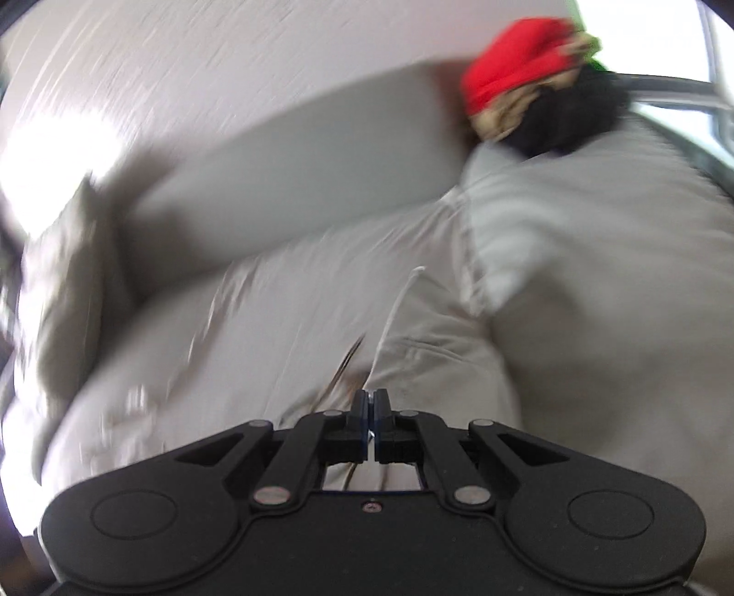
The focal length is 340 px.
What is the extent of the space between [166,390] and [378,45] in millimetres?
708

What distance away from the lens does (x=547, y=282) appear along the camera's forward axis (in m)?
0.250

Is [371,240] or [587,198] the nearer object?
[587,198]

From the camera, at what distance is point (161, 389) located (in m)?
0.425

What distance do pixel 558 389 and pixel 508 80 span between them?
1.299 ft

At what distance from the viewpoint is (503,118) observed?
0.375 m

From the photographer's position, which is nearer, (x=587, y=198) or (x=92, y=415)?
(x=587, y=198)

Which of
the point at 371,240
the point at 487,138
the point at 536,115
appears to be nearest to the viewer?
the point at 536,115

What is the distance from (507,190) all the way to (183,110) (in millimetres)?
763

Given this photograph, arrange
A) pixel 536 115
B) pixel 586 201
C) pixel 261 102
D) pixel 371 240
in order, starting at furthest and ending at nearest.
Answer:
1. pixel 261 102
2. pixel 371 240
3. pixel 536 115
4. pixel 586 201

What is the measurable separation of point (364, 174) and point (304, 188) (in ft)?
0.379

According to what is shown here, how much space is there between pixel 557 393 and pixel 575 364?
0.92 inches

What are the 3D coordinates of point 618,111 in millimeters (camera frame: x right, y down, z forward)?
(321, -272, 300)

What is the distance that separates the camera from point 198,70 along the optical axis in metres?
0.547

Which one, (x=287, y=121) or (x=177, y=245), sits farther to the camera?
(x=177, y=245)

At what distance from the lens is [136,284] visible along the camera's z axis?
79.9cm

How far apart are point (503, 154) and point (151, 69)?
0.832m

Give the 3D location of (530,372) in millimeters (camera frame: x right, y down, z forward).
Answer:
(109, 38, 220)

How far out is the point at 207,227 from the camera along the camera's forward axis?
0.665 meters

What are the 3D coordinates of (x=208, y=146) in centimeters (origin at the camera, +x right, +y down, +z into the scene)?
(-41.1, -42.5, 69.4)

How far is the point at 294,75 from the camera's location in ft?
1.850

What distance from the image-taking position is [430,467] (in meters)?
0.070

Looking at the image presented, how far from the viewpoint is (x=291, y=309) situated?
0.450 metres
